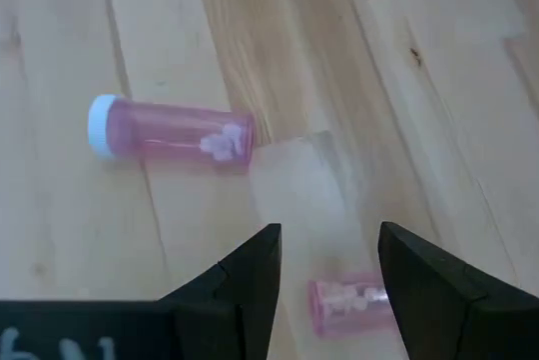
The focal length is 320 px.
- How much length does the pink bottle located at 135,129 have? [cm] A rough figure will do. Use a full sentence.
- The span of the pink bottle located at 135,129 along its longest direction is 7cm.
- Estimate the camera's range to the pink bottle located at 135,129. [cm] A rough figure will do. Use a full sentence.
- From the lens, the pink bottle located at 135,129 is about 14cm away.
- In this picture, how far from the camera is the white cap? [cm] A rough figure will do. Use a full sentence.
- The scene depth at the white cap is 12cm.
